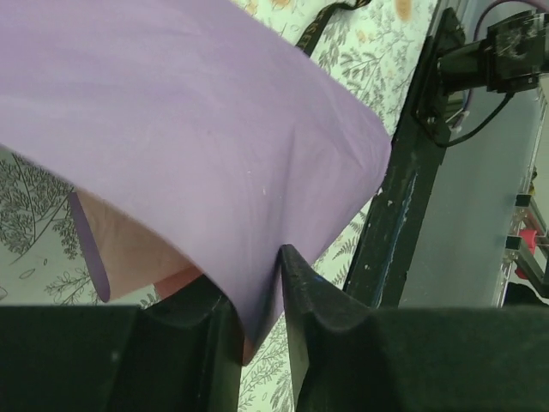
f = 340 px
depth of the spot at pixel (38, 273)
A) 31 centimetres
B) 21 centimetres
B

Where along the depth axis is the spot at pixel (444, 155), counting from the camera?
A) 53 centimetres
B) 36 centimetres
A

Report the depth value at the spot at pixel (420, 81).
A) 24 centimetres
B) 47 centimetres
B

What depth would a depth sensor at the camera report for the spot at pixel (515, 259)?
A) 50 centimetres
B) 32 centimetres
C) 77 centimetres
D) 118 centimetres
C

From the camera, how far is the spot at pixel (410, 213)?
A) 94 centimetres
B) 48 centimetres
B

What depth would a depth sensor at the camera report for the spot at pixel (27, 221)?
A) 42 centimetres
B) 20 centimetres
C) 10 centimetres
B

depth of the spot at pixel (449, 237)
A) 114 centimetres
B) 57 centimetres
B

